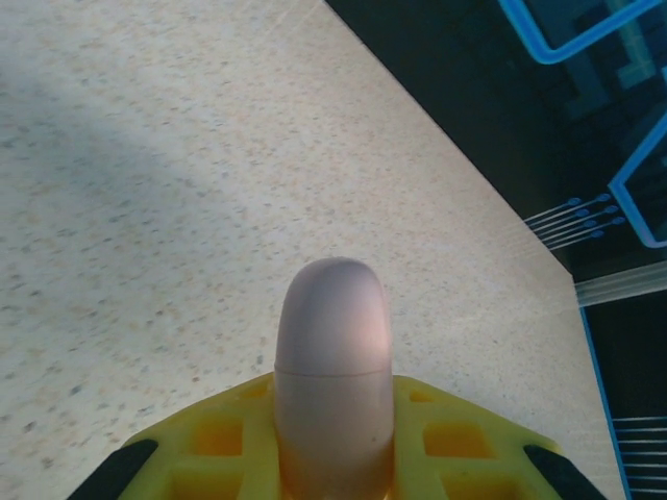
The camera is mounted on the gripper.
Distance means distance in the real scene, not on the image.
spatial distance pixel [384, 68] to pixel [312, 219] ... 29 centimeters.
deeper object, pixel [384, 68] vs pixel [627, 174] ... Pixel [627, 174].
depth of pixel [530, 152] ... 60 centimeters.
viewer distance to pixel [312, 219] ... 31 centimeters.
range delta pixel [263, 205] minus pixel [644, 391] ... -44 centimeters.
